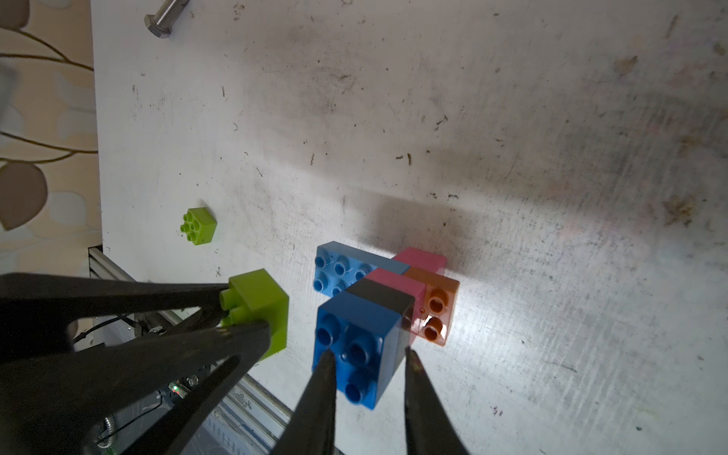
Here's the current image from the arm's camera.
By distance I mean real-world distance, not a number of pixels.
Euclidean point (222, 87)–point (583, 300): 14.8 inches
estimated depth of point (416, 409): 2.8 inches
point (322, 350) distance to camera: 4.2 inches
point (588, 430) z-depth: 6.6 inches
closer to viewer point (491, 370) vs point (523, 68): point (523, 68)
